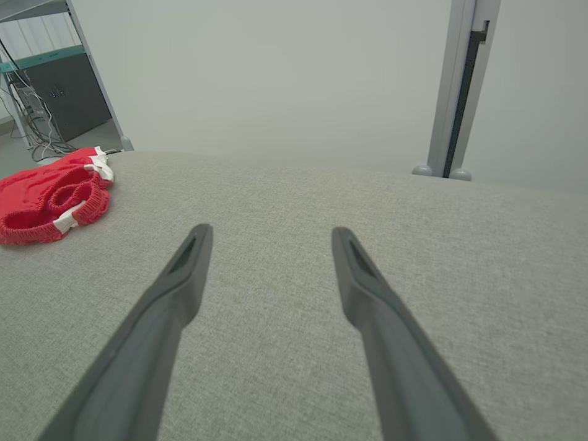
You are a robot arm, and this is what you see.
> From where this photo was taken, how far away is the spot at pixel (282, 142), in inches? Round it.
About 30 inches from the camera.
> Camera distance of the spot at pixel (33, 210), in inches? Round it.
The camera is 13 inches from the spot at pixel (33, 210).
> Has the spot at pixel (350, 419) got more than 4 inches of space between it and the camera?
Yes
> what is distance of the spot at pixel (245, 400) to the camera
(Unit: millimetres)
Roughly 172 millimetres from the viewpoint.
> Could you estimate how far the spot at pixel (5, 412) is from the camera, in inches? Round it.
7 inches or so.
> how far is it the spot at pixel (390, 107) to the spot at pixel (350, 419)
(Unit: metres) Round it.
~0.58 metres
